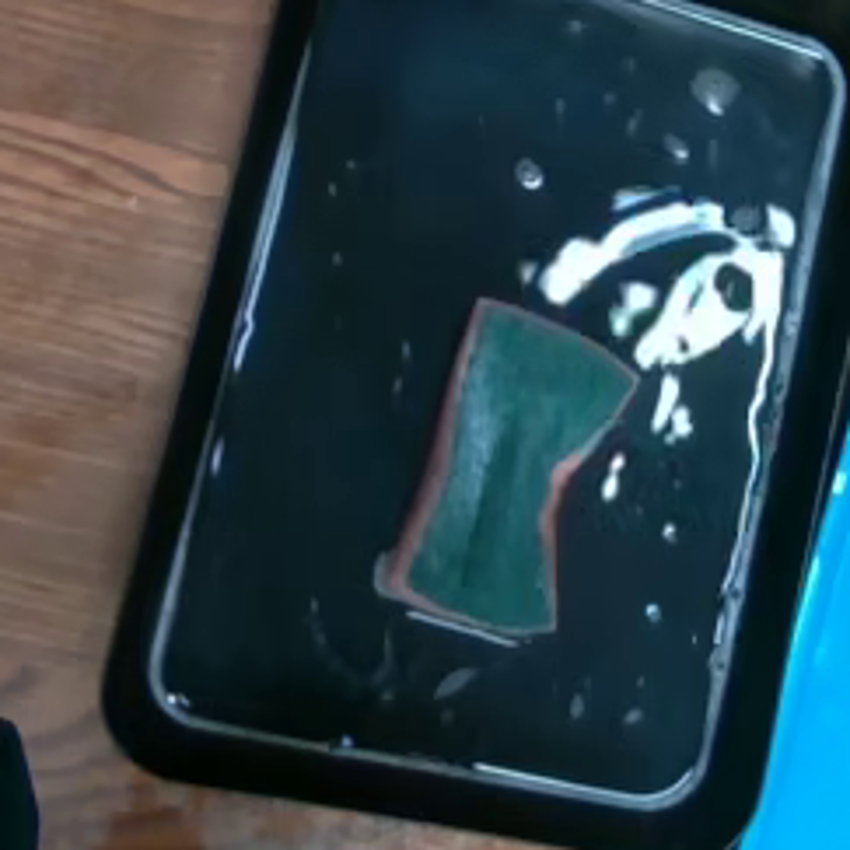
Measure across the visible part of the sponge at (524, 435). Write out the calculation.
Physical size ≈ 9.8 cm
Endpoints: (457, 623), (563, 327)
Apparent size = sqrt((563 - 457)^2 + (623 - 327)^2) = 314 px
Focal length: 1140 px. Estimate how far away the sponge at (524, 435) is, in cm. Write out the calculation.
Depth = focal length * physical size / apparent size = 1140 * 9.8 / 314 = 35.6 cm
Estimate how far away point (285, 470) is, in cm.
34.4
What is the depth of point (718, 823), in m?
0.359
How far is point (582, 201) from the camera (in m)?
0.364
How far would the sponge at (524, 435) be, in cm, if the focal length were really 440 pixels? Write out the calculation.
Depth = focal length * physical size / apparent size = 440 * 9.8 / 314 = 13.7 cm
